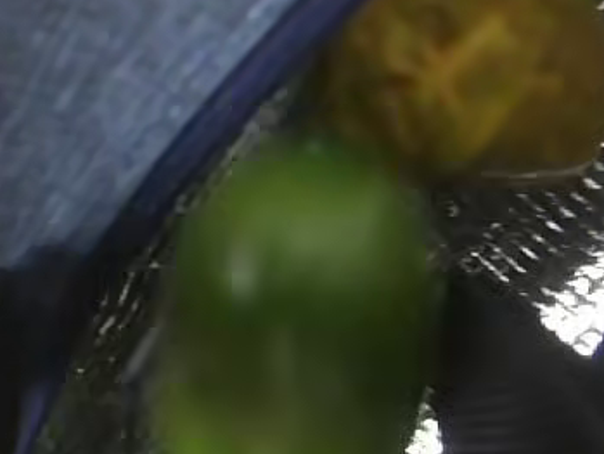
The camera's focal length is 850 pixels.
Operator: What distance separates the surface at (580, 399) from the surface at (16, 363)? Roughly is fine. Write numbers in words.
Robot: seventy-three millimetres
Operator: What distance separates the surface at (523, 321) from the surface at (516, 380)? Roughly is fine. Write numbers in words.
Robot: eight millimetres
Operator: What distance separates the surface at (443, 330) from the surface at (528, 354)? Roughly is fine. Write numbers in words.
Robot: twenty-eight millimetres
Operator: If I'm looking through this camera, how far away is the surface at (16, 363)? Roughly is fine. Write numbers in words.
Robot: one hundred seventeen millimetres
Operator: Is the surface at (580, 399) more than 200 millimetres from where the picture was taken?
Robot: no
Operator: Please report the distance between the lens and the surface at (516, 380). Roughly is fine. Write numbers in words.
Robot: one hundred one millimetres
